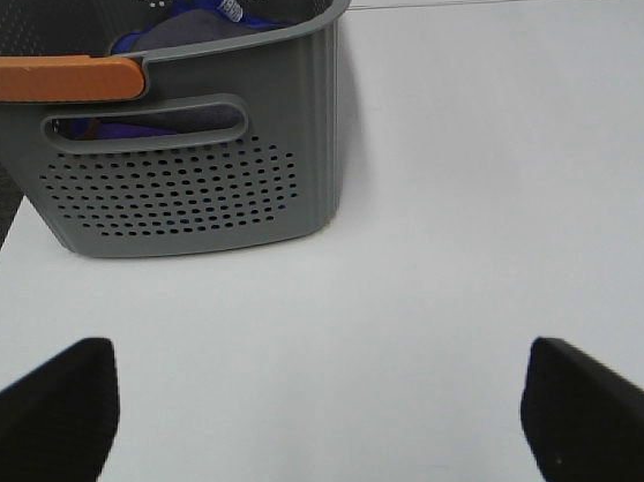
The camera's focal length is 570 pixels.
The distance separating the grey basket seen at (187, 195) and the spot at (582, 285) is roughly 11.1 inches.
When the spot at (576, 57) and the spot at (631, 362) are compared by camera distance, the farther is the spot at (576, 57).
From the lens, the grey basket seen at (187, 195) is about 15.1 inches away.
The z-distance from the camera to the spot at (150, 370) is 15.3 inches.
